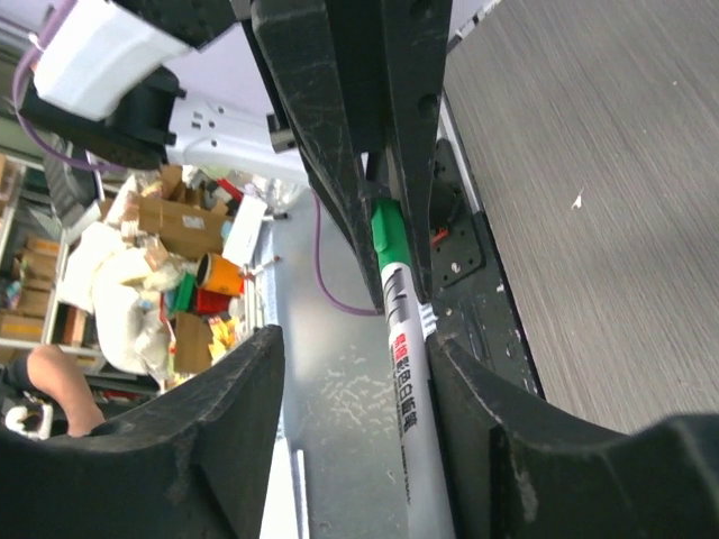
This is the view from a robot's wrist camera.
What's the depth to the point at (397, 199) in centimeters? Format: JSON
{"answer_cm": 19.3}
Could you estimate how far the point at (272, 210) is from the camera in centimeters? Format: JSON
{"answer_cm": 101.0}
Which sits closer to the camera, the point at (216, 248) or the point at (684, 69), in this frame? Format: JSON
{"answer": "point at (684, 69)"}
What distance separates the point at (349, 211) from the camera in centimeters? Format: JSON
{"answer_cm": 18.3}
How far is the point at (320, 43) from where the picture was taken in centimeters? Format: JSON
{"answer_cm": 14.8}
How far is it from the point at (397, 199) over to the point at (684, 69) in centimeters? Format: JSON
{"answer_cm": 38.5}
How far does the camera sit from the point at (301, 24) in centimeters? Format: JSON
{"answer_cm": 14.2}
